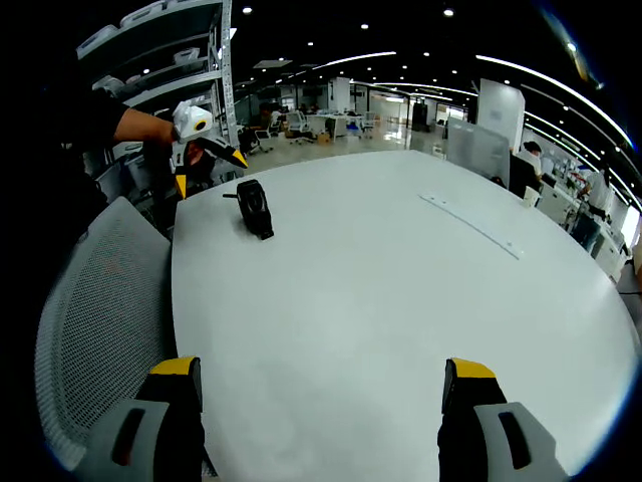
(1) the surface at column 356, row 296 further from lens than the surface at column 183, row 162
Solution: No.
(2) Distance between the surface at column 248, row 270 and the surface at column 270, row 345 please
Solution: Approximately 12.7 cm.
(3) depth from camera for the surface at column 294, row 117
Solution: Approximately 416.2 cm.
